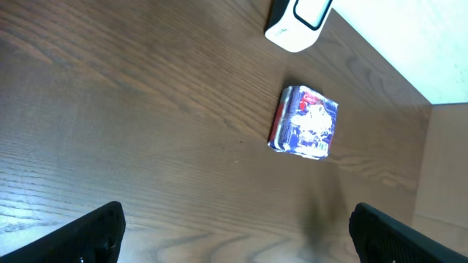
1. how much distance between gripper fingers and the white barcode scanner
15.6 inches.
